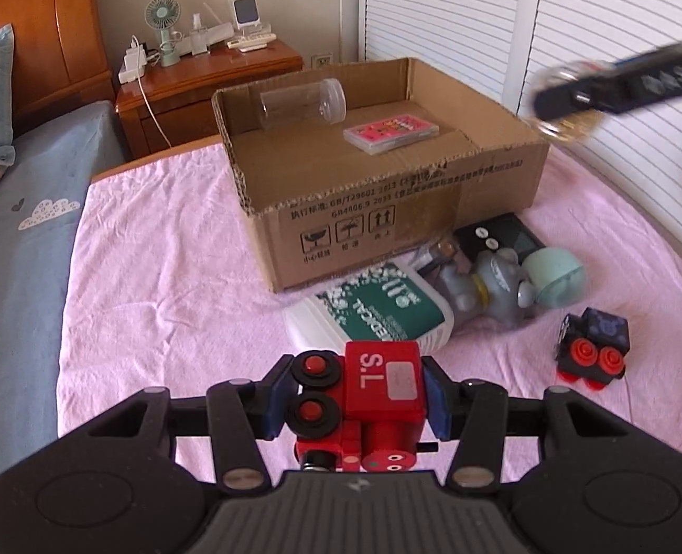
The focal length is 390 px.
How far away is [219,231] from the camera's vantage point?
332 mm

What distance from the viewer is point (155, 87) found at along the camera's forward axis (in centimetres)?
77.1

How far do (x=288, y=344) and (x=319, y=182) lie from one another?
156 mm

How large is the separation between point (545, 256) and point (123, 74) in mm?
1054

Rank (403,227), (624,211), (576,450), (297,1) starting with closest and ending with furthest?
1. (576,450)
2. (403,227)
3. (624,211)
4. (297,1)

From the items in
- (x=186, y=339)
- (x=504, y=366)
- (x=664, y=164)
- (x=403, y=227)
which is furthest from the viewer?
(x=664, y=164)

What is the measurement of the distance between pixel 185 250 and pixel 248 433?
0.272 metres

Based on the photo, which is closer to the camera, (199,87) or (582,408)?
(582,408)

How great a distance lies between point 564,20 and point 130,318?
0.734 meters

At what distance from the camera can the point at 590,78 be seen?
5.42 inches

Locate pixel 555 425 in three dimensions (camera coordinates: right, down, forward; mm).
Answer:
(48, 34, 74)

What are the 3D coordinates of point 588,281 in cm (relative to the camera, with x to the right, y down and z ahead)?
(20.4, 0.5, 27.7)

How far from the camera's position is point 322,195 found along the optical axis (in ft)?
0.760

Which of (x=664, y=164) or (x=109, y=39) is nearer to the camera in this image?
(x=664, y=164)

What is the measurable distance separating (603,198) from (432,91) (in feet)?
0.762

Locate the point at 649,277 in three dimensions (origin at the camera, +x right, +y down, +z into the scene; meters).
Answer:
(0.279, 0.001, 0.274)

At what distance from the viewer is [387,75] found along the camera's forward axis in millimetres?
441

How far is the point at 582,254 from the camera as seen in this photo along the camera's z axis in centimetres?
29.8

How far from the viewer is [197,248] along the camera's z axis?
0.319m

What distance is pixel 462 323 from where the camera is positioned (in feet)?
0.801

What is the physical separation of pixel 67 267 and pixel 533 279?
0.538m

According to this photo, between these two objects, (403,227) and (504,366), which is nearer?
(504,366)

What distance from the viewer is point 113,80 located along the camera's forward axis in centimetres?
86.8
